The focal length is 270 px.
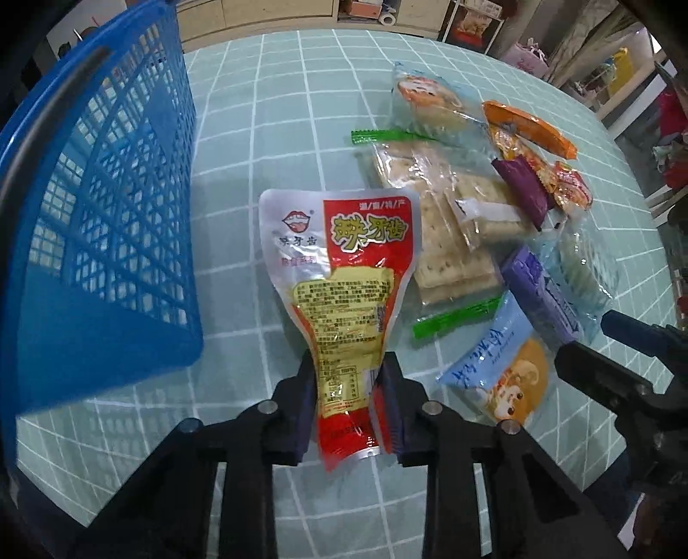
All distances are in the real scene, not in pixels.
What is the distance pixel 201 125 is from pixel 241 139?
47 mm

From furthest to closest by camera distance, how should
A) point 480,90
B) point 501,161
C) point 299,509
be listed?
point 480,90 > point 501,161 > point 299,509

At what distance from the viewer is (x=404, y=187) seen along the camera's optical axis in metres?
0.14

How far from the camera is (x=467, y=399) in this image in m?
0.13

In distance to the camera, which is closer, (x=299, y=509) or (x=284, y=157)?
(x=299, y=509)

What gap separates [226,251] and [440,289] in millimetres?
119

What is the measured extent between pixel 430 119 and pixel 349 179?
0.07m

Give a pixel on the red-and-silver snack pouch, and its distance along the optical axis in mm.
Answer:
(344,275), 109 mm

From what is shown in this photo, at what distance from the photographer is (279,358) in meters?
0.13

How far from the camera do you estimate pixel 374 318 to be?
0.11 meters

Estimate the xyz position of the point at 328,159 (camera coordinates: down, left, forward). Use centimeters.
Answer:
(-8.5, 1.3, 15.8)

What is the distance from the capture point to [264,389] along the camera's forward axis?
0.12 metres

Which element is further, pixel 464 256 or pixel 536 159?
pixel 536 159

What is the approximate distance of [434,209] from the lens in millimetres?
135

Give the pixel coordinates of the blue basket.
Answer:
(99, 224)

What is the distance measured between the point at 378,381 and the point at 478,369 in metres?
0.05

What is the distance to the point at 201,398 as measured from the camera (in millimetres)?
119

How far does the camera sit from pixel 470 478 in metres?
0.05

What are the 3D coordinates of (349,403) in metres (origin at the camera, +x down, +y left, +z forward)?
(0.049, 0.000, 0.106)
